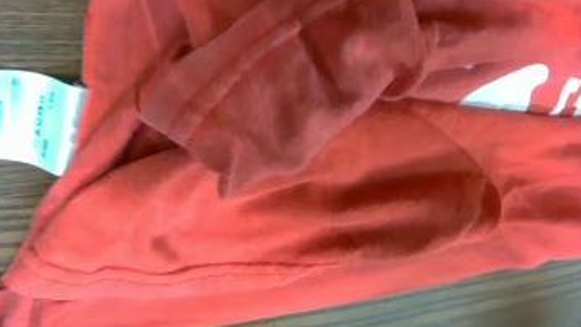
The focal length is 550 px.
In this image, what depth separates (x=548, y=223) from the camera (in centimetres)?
32.6

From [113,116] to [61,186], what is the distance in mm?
30

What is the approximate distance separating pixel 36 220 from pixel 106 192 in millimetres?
28

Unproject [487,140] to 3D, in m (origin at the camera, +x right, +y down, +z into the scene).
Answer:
(0.095, -0.011, 0.263)

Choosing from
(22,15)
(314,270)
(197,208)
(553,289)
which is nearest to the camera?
(22,15)

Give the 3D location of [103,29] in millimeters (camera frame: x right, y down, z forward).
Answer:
(-56, -40, 164)

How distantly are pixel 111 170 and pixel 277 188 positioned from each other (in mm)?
71

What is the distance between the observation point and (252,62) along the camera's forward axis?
16.2 cm

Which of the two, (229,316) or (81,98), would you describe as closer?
(81,98)

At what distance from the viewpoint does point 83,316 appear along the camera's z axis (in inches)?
8.53

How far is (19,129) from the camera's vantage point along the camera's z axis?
0.174m

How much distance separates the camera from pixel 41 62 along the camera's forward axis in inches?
6.56

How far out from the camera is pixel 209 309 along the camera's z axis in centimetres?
25.4

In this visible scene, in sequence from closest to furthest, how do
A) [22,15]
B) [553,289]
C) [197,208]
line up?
[22,15] → [197,208] → [553,289]

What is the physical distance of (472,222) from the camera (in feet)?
0.834

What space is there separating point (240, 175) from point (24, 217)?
8.8 cm

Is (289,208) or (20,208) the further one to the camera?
(289,208)

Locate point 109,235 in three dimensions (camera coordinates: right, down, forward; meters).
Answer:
(-0.061, 0.024, 0.183)

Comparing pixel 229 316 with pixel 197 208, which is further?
pixel 229 316

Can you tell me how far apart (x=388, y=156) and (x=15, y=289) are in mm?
152

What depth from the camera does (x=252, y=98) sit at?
0.164 m

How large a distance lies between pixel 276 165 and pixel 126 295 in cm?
9.4

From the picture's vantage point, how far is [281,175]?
0.569 ft
